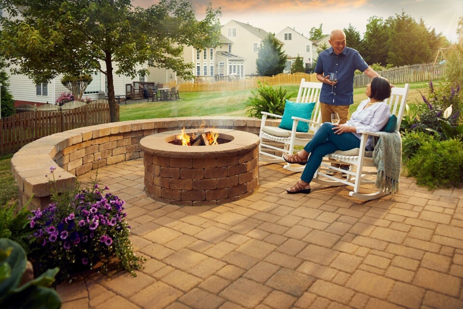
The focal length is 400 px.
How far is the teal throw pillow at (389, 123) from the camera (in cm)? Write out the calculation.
Edge pixels: (394, 115), (383, 131)
Actual size: about 20.2 cm
Size in the image = sqrt((394 - 383)^2 + (131 - 115)^2) = 19 px
Distance = focal length * actual size / size in the image = 400 * 20.2 / 19 = 425.3 cm
